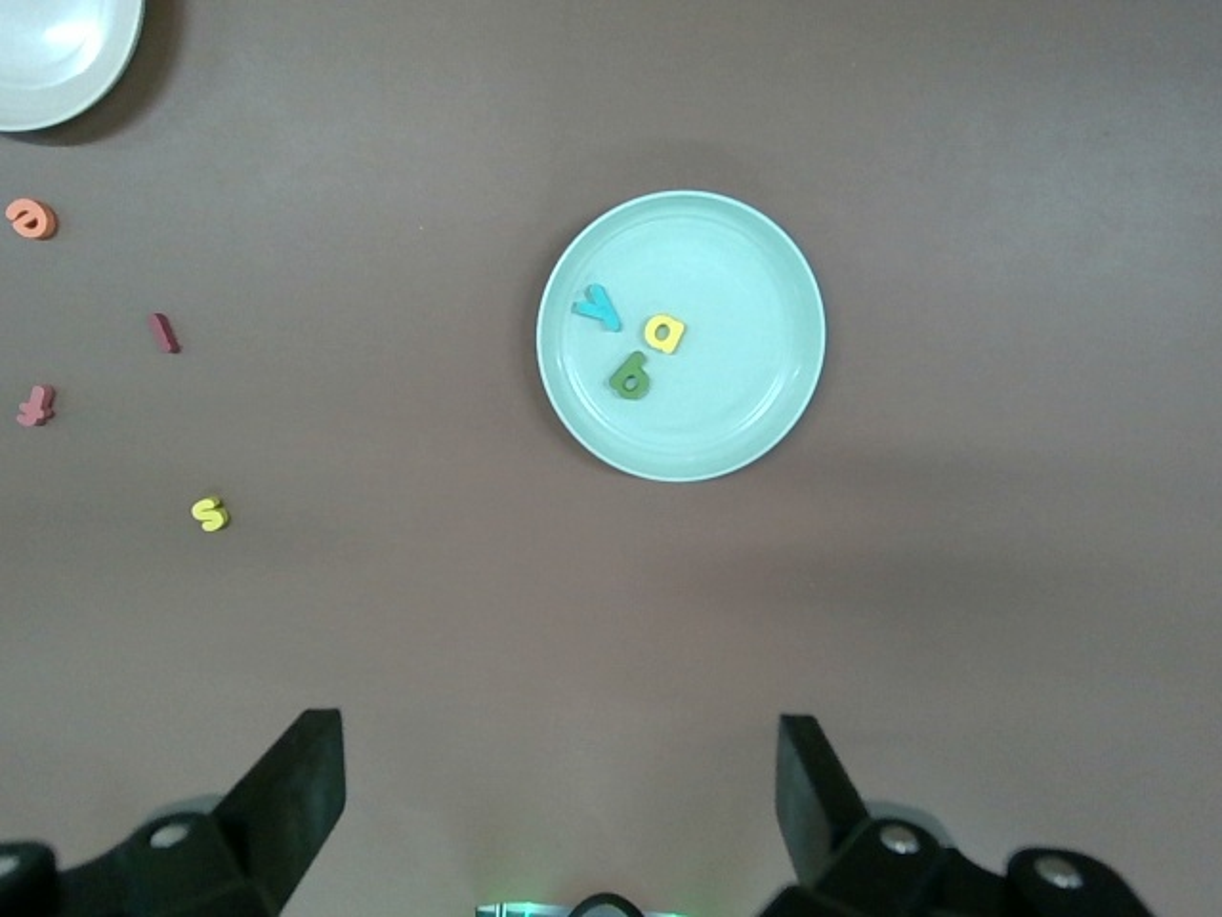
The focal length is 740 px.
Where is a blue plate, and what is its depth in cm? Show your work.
Location: (701, 258)
Endpoints: (680, 191), (680, 480)
Apparent span = 480 - 191 = 289 px
Real span ≈ 19.8 cm
Depth = focal length * real span / apparent span = 740 * 19.8 / 289 = 50.7 cm
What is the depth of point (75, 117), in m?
0.493
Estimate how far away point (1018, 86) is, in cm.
48.9
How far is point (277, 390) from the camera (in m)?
0.540
